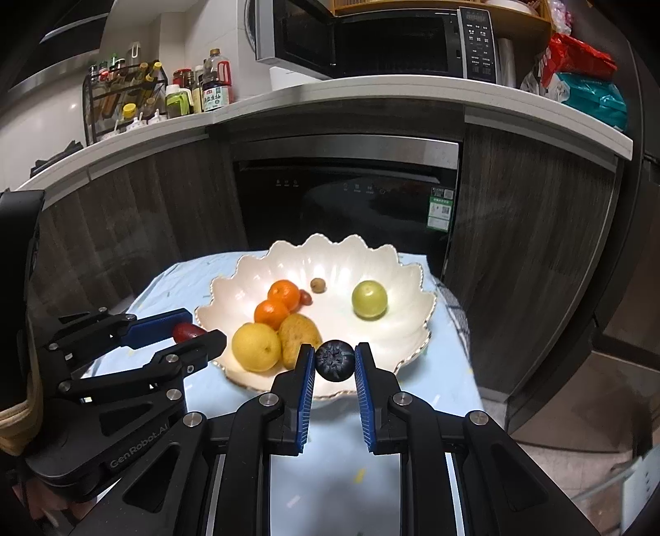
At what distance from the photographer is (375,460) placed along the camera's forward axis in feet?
0.620

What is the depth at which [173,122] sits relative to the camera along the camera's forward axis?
44.0cm

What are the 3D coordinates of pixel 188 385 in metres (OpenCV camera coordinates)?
(-0.181, 0.126, 0.261)

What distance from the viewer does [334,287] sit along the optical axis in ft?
1.278

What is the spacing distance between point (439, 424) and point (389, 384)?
2.6cm

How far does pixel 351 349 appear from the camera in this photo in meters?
0.120

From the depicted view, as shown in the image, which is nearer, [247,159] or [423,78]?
[423,78]

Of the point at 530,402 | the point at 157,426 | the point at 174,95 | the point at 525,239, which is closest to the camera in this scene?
the point at 157,426

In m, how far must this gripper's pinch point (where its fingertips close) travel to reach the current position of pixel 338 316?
0.217

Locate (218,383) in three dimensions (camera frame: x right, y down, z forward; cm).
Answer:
(-14.0, 12.0, 26.7)

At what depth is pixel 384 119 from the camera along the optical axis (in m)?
0.390

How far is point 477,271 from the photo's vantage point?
46.4 centimetres

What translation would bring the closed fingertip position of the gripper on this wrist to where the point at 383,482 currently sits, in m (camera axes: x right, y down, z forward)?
(0.042, 0.138, 0.040)

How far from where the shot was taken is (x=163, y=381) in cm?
9.2

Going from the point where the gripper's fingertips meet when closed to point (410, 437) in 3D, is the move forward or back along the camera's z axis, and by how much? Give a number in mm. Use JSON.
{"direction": "back", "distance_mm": 68}

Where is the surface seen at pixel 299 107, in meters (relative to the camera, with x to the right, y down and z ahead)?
(-0.075, -0.382, 0.449)

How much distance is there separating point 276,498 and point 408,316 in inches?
9.76

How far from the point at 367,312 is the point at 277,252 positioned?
17.2cm

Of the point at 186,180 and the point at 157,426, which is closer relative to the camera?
the point at 157,426

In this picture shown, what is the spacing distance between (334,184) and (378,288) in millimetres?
308

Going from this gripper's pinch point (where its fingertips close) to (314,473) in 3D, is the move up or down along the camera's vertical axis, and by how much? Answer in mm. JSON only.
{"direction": "down", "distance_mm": 135}

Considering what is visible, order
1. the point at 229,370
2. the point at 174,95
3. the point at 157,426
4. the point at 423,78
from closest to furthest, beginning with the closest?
the point at 157,426, the point at 229,370, the point at 423,78, the point at 174,95

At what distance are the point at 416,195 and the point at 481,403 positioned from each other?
376mm

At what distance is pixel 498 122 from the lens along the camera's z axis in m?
0.287

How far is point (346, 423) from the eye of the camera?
0.224m

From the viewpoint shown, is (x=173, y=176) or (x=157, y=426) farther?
(x=173, y=176)

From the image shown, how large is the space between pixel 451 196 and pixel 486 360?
441 mm
